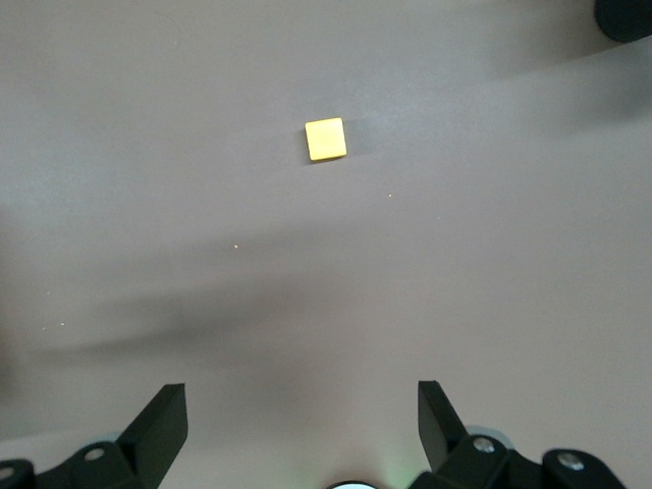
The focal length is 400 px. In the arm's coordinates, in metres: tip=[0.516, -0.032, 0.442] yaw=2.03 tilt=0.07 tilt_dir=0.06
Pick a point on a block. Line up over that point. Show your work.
Block: pixel (326, 139)
Going straight down, the gripper lands at: (326, 232)
Gap right in the picture ~ 0.003 m
Gap up in the picture ~ 0.134 m
Picture right, in the arm's axes = (cos(yaw), sin(yaw)) = (cos(2.03), sin(2.03)) = (-0.443, 0.896)
Picture up, in the arm's axes = (-sin(yaw), cos(yaw)) = (-0.896, -0.443)
Move = gap right * picture right + gap up * picture up = 0.003 * (-0.443, 0.896) + 0.134 * (-0.896, -0.443) = (-0.121, -0.057) m
Goal = tip + move = (0.516, -0.032) + (-0.121, -0.057) = (0.395, -0.089) m
Distance to move = sqrt((-0.121)**2 + (-0.057)**2) = 0.134 m
Lined up before the move (within 0.02 m)? 0.134 >= 0.02, so no
